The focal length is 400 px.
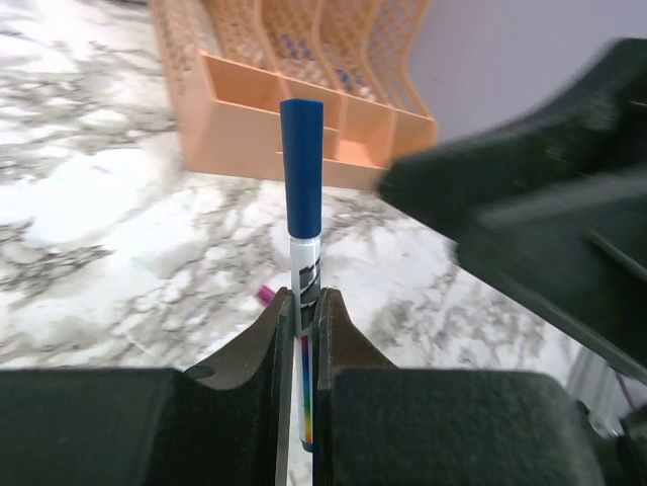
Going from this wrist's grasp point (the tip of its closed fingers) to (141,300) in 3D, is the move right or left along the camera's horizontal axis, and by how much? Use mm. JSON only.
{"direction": "left", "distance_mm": 131}

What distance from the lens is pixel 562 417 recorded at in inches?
1.36

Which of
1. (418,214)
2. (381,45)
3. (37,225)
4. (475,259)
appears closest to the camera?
(475,259)

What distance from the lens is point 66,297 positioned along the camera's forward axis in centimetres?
26.8

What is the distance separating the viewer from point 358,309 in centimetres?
40.0

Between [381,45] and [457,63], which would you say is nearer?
[381,45]

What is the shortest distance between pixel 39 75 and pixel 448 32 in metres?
0.587

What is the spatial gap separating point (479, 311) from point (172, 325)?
1.233 feet

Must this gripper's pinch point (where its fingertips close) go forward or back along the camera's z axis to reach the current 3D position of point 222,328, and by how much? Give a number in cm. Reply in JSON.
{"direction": "forward", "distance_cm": 16.6}

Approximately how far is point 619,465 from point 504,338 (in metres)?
0.165

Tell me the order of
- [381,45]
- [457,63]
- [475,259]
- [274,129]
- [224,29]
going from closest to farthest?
[475,259] → [274,129] → [224,29] → [381,45] → [457,63]

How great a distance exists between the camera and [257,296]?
0.347 m

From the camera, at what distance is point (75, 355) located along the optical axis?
25.2cm

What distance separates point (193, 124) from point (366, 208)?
0.231 metres

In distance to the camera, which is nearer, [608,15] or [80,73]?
[80,73]

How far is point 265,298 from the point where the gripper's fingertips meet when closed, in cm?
20.2

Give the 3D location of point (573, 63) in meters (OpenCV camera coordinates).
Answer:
(0.351, -0.263, 0.558)

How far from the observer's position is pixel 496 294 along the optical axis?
0.550 m

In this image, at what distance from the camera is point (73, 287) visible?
0.274m

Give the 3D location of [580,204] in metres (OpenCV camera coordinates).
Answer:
(0.057, -0.010, 0.087)

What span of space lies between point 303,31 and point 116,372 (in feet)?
1.798

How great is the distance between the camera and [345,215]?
47.3 cm

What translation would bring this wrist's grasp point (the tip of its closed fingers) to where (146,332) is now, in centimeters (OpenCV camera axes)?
(-12.3, 4.2, 13.3)

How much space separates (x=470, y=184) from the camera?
0.431ft

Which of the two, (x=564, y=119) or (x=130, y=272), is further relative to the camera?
(x=130, y=272)

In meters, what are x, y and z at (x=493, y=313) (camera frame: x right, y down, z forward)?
(0.219, 0.085, 0.518)

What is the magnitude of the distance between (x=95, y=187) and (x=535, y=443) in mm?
366
